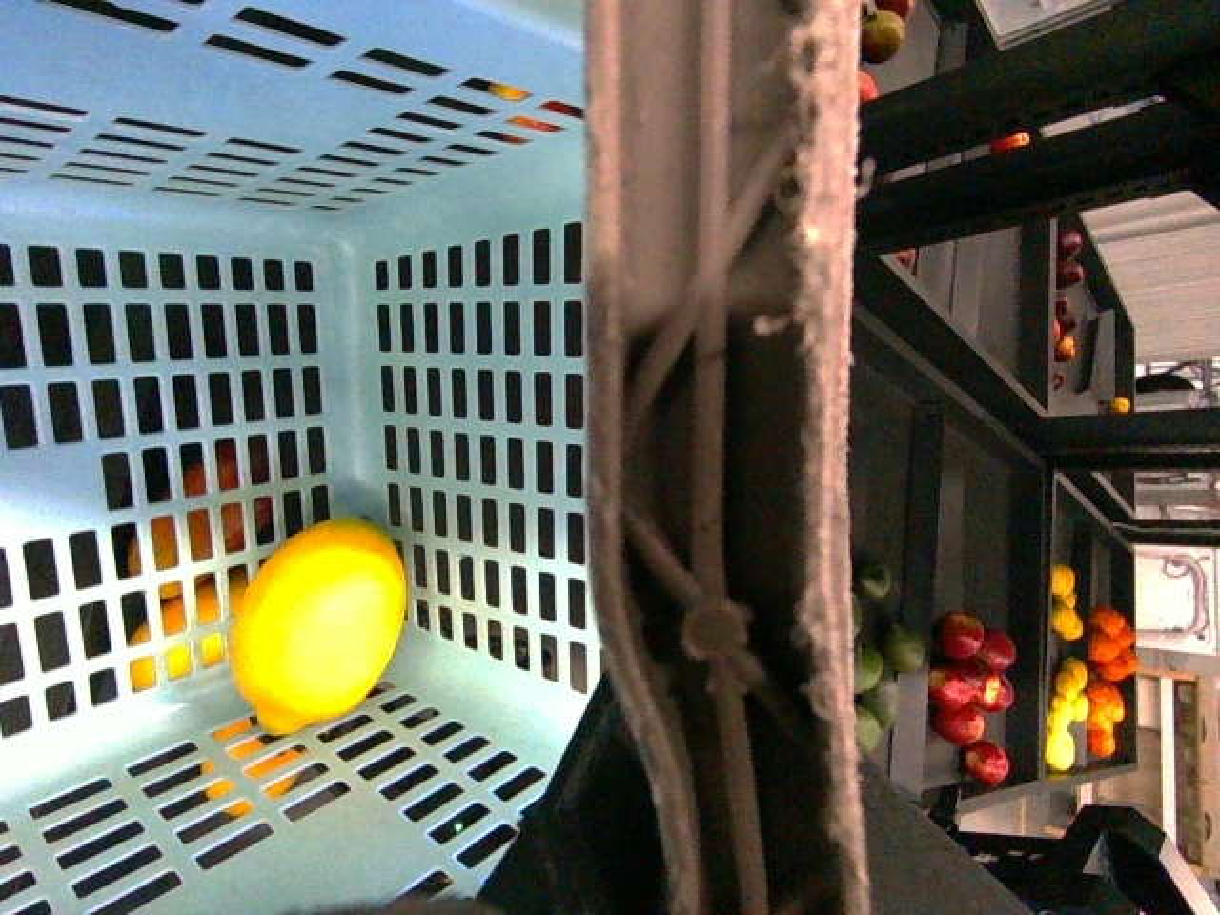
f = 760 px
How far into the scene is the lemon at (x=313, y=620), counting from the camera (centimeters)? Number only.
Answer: 29.4
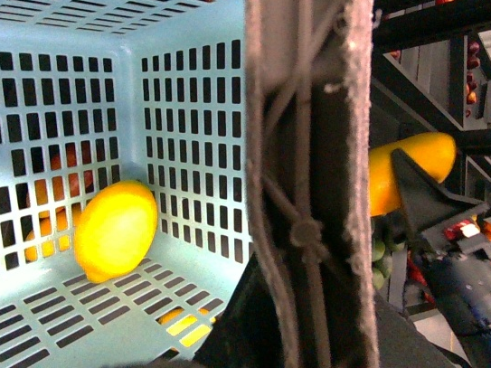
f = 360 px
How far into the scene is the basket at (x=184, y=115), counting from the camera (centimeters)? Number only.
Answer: 30.1
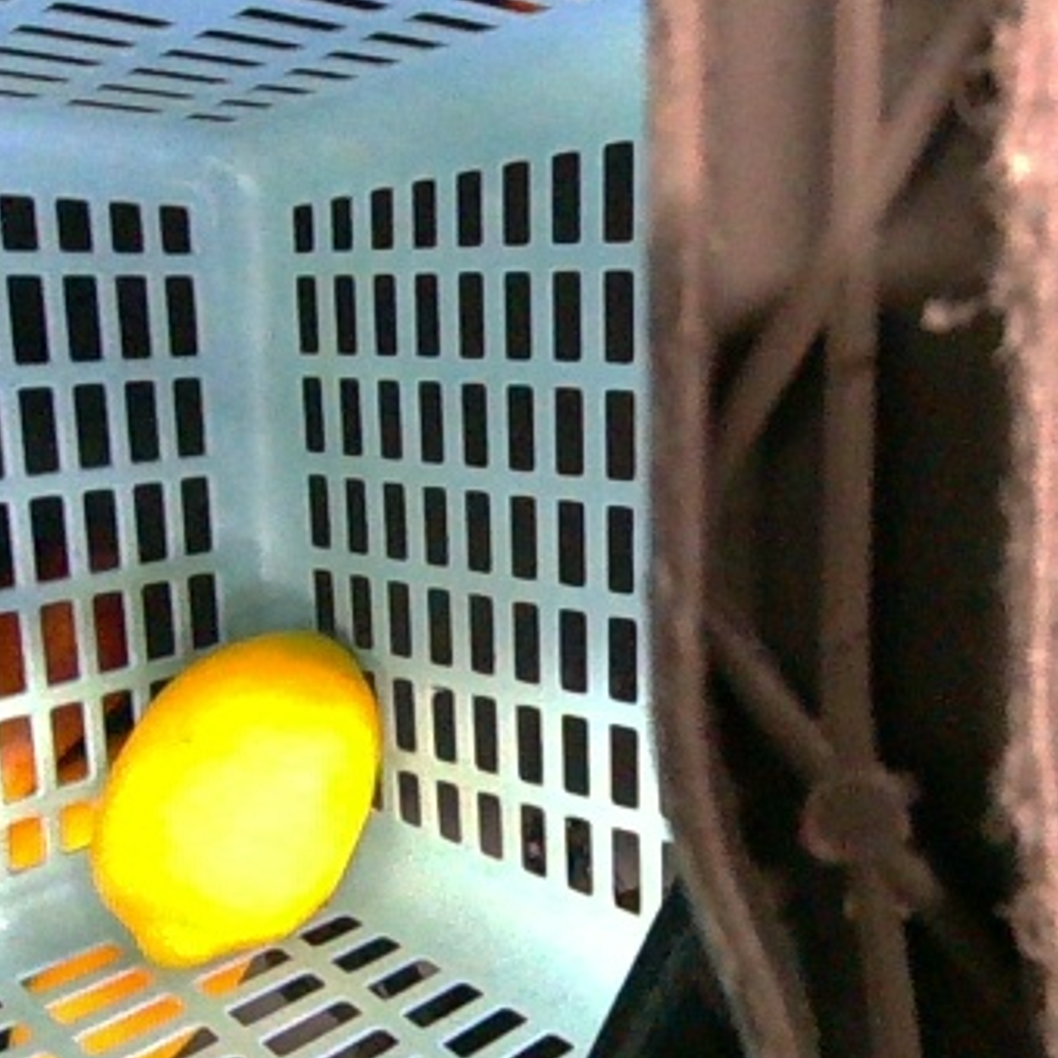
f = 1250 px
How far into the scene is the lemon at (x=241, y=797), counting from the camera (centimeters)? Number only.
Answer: 29.4
